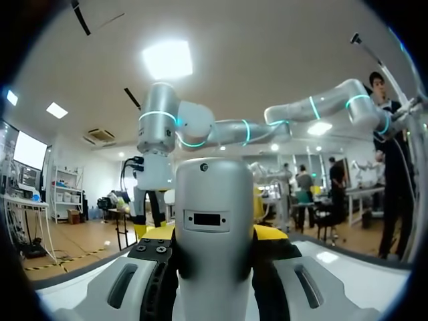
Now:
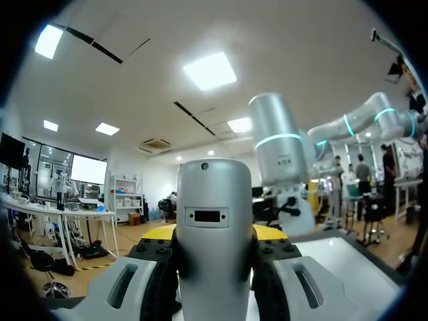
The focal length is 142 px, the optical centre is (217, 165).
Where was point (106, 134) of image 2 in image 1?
[55, 117]
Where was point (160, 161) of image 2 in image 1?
[102, 155]
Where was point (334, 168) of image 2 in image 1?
[282, 173]
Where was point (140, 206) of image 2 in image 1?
[80, 203]
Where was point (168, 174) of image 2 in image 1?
[109, 171]
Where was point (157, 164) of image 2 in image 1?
[99, 158]
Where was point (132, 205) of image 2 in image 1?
[72, 201]
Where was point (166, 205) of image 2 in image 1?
[105, 204]
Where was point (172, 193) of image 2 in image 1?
[112, 192]
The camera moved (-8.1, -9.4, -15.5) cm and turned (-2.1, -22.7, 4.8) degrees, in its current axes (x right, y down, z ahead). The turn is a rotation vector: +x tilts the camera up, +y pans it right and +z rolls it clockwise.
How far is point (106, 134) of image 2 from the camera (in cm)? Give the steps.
Match in image 1: (55, 117)
Lens distortion: too large to triangulate
Depth by eye ≈ 300.4 cm
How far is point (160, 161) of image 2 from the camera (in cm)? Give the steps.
Match in image 1: (102, 155)
Lens distortion: too large to triangulate
Depth by eye ≈ 552.1 cm
